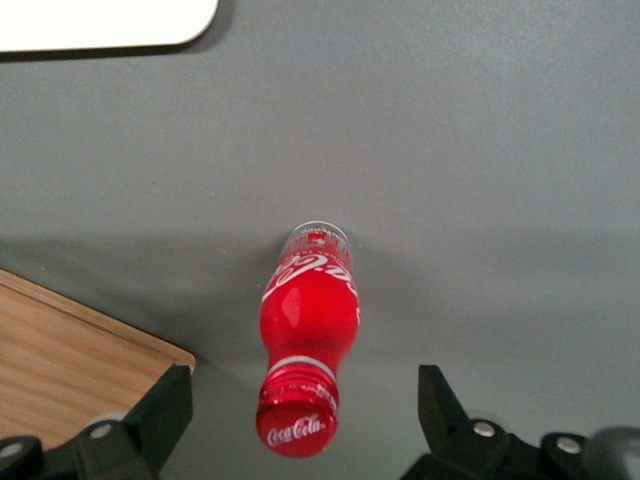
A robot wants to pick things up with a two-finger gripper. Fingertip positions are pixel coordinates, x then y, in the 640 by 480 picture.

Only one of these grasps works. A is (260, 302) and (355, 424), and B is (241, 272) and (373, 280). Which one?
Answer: A

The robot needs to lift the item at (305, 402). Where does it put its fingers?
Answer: [[240, 345], [365, 353]]

